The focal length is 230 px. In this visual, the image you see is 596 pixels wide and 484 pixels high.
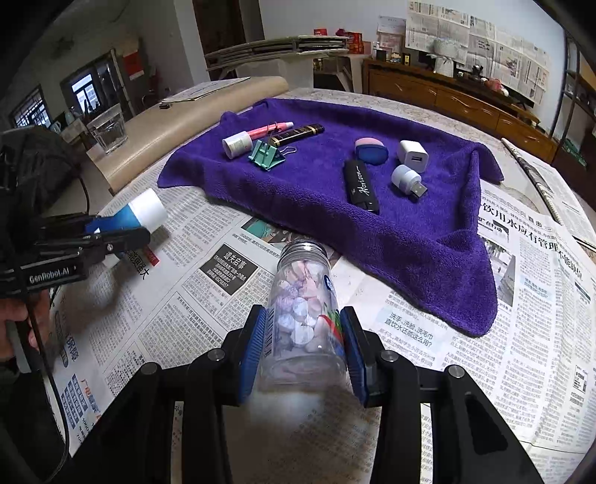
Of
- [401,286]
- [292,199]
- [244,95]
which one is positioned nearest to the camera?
[401,286]

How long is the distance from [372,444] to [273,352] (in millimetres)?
83

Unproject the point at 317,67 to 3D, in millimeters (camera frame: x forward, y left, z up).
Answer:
(1627, -137, 1758)

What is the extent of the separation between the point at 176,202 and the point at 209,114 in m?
0.268

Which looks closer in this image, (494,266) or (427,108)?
(494,266)

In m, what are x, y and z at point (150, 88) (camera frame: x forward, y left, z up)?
(2.677, 2.812, 3.069)

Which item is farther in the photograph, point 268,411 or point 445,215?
point 445,215

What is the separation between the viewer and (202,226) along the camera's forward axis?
201 mm

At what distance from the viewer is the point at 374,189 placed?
203 mm

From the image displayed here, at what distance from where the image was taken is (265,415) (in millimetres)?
107

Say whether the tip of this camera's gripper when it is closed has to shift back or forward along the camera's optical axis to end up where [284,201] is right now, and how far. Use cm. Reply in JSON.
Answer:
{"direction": "forward", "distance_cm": 3.9}

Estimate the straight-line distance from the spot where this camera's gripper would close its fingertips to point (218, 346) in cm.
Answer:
6.1

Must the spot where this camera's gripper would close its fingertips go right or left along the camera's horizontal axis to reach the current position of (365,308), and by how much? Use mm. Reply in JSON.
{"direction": "right", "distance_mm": 39}

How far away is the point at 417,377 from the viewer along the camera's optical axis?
0.061 metres

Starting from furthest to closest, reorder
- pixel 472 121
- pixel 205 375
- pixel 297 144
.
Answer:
1. pixel 472 121
2. pixel 297 144
3. pixel 205 375

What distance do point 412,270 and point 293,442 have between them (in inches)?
4.95

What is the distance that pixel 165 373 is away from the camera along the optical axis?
0.065 m

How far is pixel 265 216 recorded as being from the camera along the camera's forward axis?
192 millimetres

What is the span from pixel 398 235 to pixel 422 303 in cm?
4.8

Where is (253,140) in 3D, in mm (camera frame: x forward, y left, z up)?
(294, 71, 162)

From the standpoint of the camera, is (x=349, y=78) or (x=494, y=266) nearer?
(x=494, y=266)

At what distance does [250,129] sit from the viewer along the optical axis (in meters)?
0.307

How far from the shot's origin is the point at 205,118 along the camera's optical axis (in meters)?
0.371

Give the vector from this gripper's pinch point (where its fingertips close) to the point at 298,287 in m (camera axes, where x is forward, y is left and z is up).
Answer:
(-0.022, 0.003, 0.021)

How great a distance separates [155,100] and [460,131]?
189.71 inches

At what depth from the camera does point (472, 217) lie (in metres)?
0.133

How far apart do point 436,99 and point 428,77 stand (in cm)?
20.8
